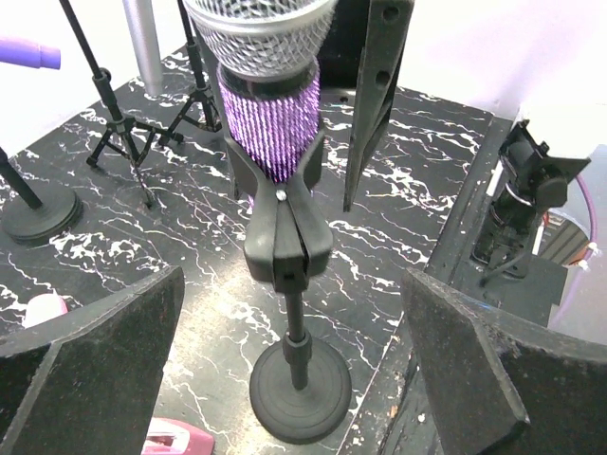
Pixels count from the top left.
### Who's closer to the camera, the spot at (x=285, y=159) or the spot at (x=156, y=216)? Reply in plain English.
The spot at (x=285, y=159), it seems.

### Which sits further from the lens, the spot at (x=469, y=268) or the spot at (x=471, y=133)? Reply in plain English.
The spot at (x=471, y=133) is further.

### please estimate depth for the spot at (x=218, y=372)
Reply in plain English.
Roughly 16.3 in.

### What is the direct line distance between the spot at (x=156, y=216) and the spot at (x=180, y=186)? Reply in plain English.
Roughly 2.6 in in a straight line.

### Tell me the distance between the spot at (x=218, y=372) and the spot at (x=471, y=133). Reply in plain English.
Somewhere around 22.6 in.

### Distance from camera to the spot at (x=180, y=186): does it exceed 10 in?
Yes

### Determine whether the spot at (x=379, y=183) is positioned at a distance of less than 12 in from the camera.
No

